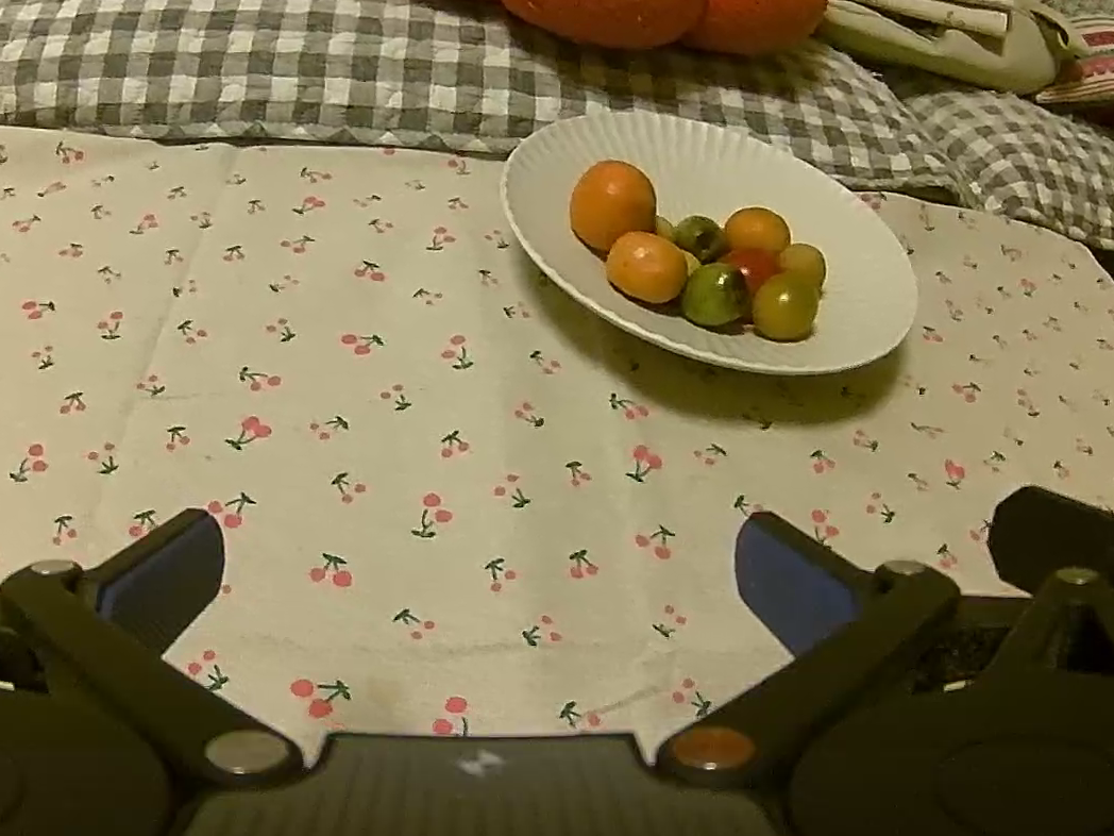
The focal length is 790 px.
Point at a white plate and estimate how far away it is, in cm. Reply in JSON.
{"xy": [715, 171], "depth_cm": 42.8}
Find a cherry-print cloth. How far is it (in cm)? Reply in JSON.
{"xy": [479, 507], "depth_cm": 27.2}
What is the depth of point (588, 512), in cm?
27.6
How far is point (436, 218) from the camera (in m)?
0.396
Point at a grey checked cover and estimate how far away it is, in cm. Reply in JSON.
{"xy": [1041, 166], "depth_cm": 49.6}
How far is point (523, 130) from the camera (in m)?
0.443
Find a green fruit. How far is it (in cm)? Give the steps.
Pixel: (715, 296)
Edge pixels: (681, 296), (748, 296)
Size in pixels = 748 - 681 = 67 px
Actual size ~ 2.9 cm
Distance from the camera = focal length * actual size / size in pixels = 790 * 2.9 / 67 = 34.2 cm
